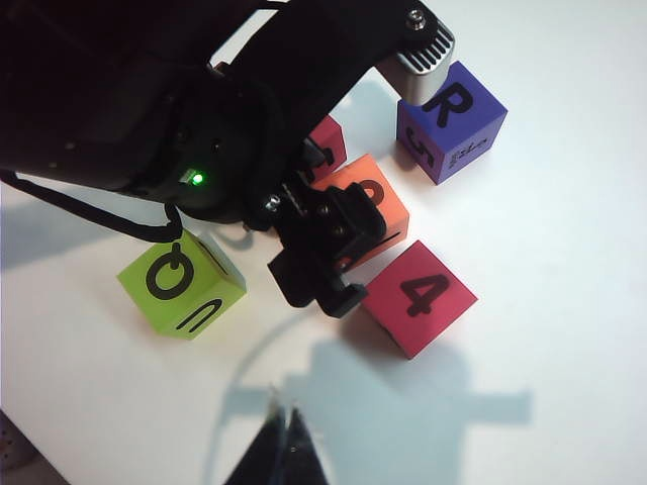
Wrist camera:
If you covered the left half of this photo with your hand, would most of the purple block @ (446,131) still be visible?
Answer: Yes.
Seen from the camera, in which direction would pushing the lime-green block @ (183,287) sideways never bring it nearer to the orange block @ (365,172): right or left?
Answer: Left.
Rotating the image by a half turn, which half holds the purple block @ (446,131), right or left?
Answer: Left.
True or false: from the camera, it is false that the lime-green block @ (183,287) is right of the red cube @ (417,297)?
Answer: True.
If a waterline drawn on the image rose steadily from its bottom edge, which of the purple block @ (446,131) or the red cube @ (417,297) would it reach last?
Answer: The purple block.
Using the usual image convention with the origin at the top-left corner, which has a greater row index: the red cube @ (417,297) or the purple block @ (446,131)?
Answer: The red cube.
